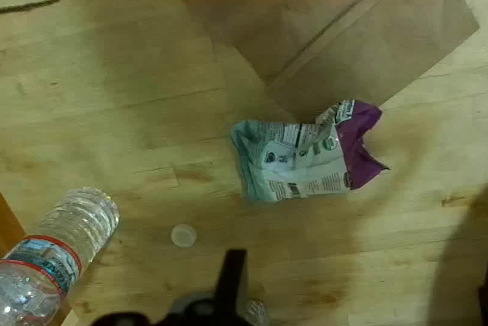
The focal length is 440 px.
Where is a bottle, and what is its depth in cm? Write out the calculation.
Pixel: (21, 292)
Opposite edges: (10, 251), (65, 294)
Apparent size = √((65 − 10)² + (294 − 251)²) = 70 px
Physical size ≈ 5.7 cm
Distance = focal length × physical size / apparent size = 440 × 5.7 / 70 = 35.8 cm
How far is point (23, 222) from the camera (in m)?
0.511
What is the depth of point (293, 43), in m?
0.379
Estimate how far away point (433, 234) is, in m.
0.479
